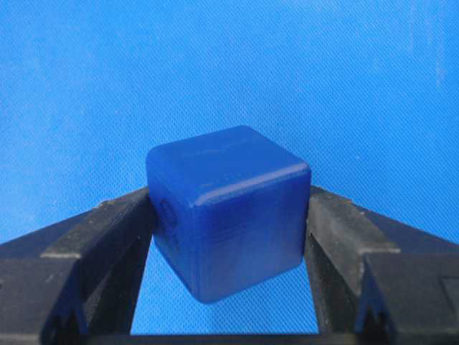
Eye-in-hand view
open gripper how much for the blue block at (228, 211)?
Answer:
Roughly 49 millimeters
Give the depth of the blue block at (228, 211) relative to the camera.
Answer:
Roughly 123 millimeters
